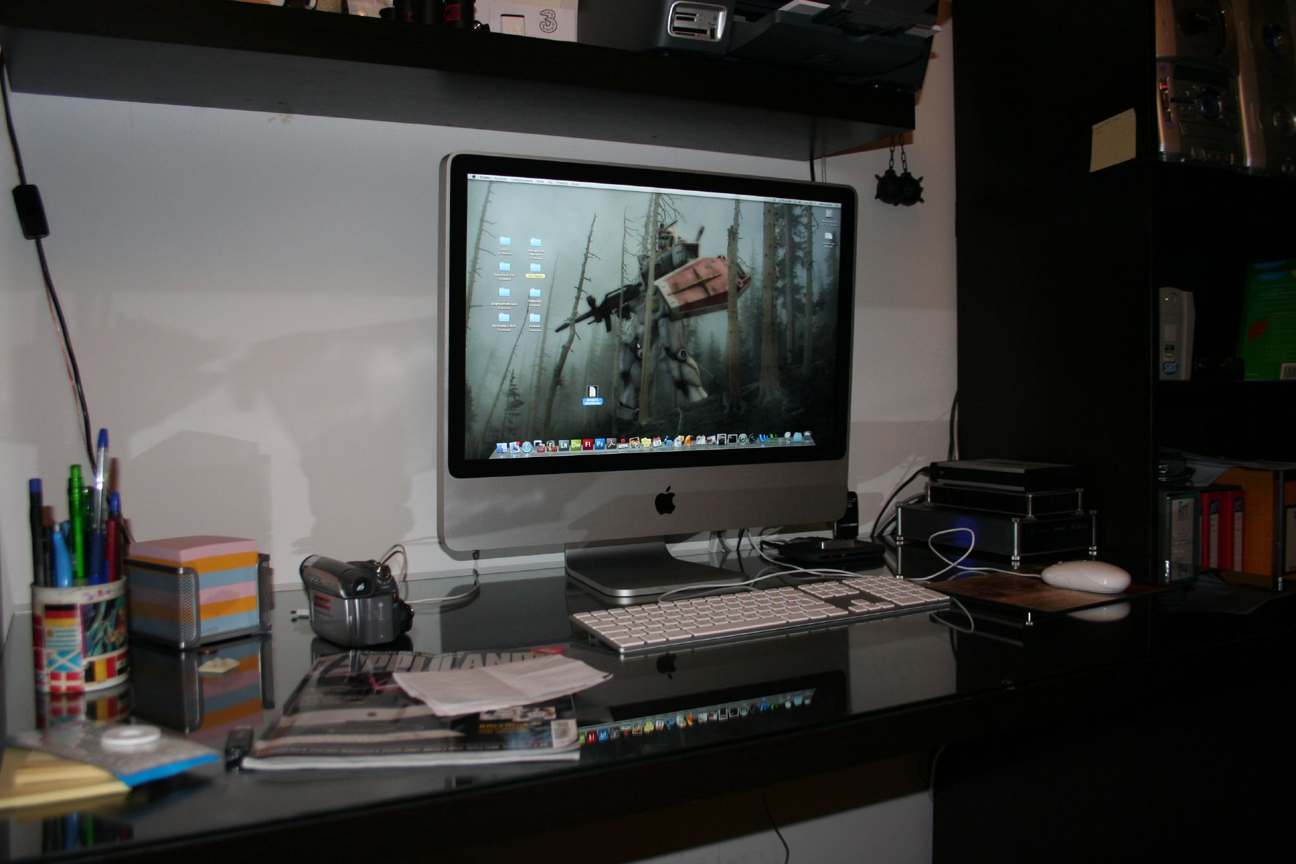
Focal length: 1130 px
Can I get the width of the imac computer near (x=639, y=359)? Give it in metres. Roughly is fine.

The imac computer near (x=639, y=359): about 0.53 metres.

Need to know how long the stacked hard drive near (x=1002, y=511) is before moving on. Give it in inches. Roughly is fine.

That's around 11 inches.

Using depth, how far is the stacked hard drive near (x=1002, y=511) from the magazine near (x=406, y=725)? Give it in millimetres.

Roughly 963 millimetres in a straight line.

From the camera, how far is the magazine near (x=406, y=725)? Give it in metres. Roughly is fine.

It's 0.94 metres away.

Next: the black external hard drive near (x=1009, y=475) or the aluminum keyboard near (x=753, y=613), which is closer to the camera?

The aluminum keyboard is nearer.

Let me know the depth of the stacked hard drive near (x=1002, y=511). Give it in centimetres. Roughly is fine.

About 159 centimetres.

